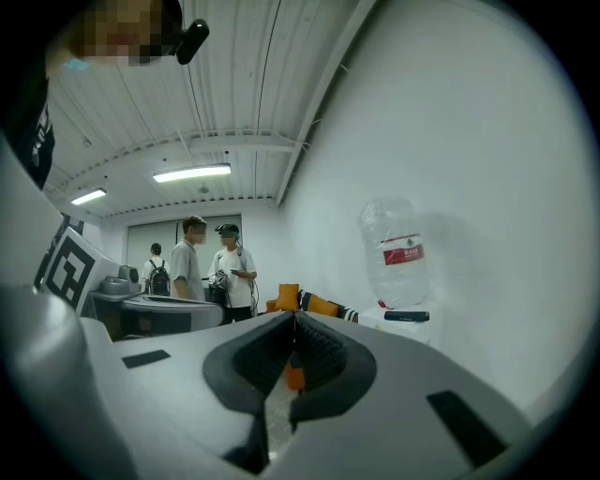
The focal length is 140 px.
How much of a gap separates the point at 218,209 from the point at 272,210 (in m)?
1.339

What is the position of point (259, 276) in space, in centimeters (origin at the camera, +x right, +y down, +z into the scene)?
(-92.3, 91.0, 309.3)

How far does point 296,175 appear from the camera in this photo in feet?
7.887

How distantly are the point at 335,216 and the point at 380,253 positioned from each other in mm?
882

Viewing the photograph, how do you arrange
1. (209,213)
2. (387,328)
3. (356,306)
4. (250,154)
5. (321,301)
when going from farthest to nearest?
(209,213)
(250,154)
(321,301)
(356,306)
(387,328)

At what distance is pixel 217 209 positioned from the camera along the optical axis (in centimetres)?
317.2

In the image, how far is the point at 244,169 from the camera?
2358 mm

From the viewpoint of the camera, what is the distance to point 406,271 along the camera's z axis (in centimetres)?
46.8

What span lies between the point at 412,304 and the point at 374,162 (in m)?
0.894

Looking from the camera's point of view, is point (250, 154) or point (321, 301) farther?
point (250, 154)

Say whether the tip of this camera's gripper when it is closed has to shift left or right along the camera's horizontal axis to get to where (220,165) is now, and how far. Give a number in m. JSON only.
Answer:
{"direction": "left", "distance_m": 1.090}

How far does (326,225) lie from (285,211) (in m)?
1.835

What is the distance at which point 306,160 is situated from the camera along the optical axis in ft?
6.462

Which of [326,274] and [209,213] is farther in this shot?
[209,213]

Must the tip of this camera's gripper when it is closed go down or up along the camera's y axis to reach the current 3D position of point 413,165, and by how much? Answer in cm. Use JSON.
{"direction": "up", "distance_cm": 43.8}

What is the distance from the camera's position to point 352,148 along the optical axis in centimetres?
104.9

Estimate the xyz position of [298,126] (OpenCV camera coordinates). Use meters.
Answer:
(-0.015, -1.523, 1.662)

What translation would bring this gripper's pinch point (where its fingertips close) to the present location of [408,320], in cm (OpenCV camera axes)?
(40.9, 25.8, 29.4)

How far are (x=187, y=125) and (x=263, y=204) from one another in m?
2.415

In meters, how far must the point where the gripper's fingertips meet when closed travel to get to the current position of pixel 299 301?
2.463

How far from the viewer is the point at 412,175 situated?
612 millimetres

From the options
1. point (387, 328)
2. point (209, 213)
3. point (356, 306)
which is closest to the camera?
point (387, 328)

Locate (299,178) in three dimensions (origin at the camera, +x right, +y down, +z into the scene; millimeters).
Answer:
(-2, -972, 2279)

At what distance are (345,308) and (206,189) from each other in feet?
8.766

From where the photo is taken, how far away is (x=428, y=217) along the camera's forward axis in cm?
55.6

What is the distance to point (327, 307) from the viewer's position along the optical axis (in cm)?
129.7

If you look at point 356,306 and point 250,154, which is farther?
point 250,154
